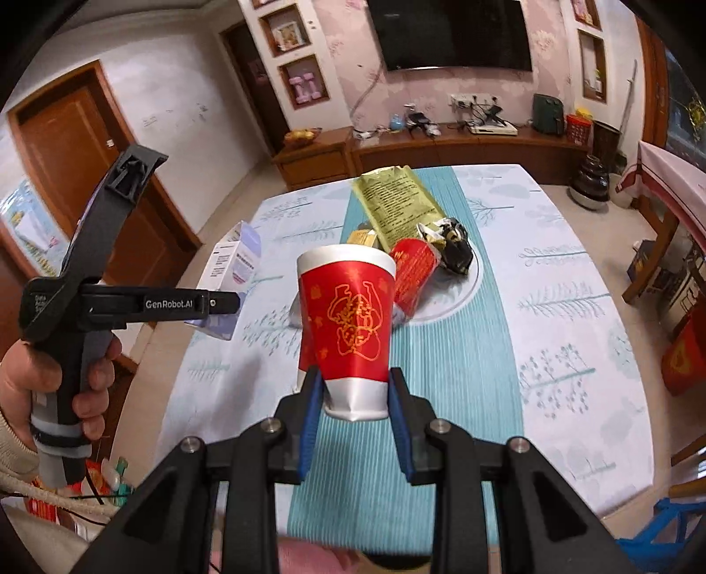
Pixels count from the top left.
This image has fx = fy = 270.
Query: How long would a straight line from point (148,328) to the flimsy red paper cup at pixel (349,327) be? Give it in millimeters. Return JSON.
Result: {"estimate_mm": 2062}
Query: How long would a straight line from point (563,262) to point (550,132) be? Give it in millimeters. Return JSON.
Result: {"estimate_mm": 1890}
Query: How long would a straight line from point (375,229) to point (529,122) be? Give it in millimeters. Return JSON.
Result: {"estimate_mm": 2168}
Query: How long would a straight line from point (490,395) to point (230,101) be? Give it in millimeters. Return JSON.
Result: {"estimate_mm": 3606}
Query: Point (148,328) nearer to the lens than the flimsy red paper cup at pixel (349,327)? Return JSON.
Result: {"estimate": false}
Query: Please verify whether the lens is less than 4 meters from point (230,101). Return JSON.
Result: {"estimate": true}
